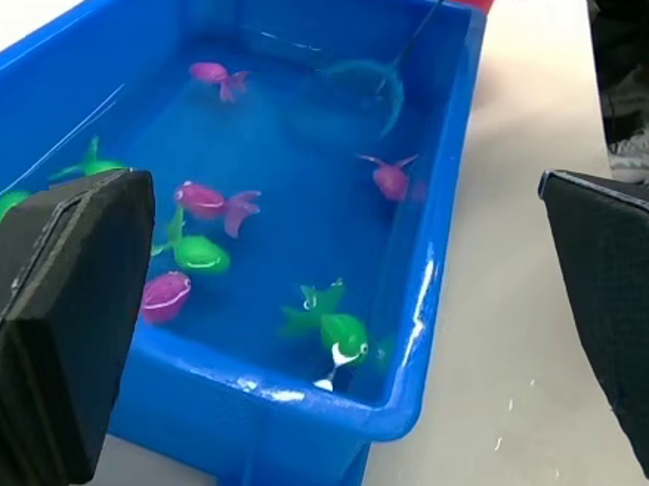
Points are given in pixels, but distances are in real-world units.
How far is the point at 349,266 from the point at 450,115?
80mm

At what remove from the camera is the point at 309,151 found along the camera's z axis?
0.329 meters

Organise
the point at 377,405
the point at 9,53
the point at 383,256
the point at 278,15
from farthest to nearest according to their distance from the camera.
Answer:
the point at 278,15
the point at 383,256
the point at 9,53
the point at 377,405

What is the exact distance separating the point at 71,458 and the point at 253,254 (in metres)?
0.194

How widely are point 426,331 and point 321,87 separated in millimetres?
246

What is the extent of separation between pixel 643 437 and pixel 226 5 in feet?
1.176

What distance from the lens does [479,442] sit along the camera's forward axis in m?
0.237

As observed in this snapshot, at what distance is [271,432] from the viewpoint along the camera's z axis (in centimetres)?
16.9

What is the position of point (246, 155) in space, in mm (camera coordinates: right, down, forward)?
(-44, -48, 318)

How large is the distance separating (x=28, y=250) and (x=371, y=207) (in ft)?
0.808

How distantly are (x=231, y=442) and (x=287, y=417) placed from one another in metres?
0.035

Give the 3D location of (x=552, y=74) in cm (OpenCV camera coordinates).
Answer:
(19.2, -14.3, 48.9)

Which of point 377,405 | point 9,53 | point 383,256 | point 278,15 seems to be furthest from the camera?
point 278,15

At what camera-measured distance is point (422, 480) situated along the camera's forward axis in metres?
0.224

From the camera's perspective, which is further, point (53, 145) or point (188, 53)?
point (188, 53)

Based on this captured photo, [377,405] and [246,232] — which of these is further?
[246,232]

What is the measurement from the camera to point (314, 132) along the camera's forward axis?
0.344 m

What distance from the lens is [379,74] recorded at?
0.371 m

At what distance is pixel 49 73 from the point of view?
0.246 metres

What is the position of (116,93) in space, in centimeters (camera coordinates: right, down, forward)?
(-11.5, -8.2, 31.1)

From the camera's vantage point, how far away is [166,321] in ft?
0.755

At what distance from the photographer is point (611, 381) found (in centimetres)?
8.1

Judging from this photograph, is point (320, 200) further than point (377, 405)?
Yes
